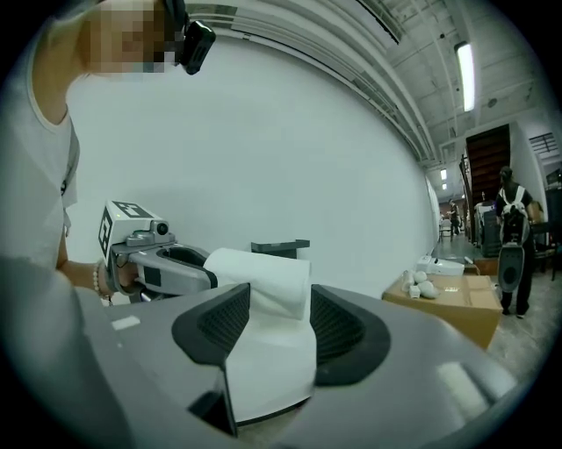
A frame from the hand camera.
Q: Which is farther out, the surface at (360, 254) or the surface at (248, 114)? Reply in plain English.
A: The surface at (360, 254) is farther.
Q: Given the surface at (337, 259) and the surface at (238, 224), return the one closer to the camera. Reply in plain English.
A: The surface at (238, 224) is in front.
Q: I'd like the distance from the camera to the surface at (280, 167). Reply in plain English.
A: Roughly 47.8 cm.
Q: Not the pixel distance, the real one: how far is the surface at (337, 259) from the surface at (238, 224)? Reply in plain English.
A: I'd say 42.3 cm.
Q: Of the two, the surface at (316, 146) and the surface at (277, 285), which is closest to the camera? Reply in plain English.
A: The surface at (277, 285), it seems.
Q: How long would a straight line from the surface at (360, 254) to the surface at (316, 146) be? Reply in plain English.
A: roughly 56.7 cm
